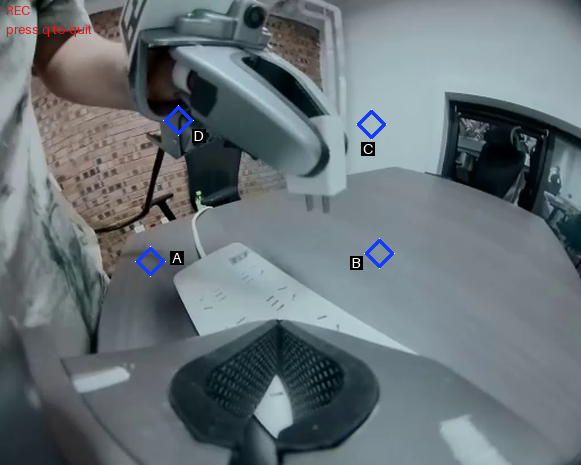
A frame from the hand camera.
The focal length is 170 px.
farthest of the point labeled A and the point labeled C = point labeled C
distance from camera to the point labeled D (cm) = 10
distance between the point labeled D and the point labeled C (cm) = 178
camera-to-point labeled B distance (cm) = 21
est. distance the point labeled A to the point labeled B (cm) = 33
